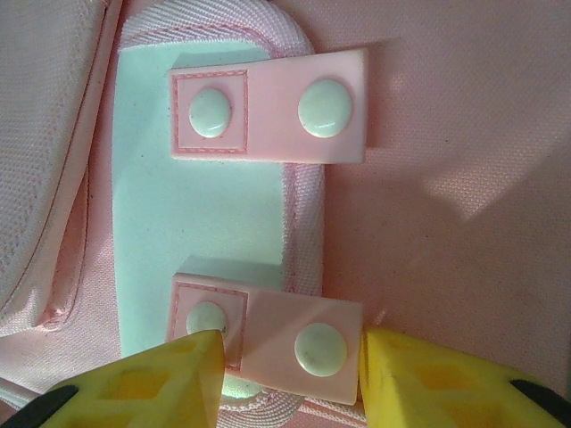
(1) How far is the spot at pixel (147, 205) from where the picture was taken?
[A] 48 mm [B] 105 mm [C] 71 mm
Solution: [B]
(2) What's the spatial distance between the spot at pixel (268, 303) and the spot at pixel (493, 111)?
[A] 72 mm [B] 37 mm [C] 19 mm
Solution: [A]
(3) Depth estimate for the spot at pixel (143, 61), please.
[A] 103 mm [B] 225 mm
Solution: [A]
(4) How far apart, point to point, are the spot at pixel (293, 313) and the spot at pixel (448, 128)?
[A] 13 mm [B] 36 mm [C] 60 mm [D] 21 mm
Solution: [C]
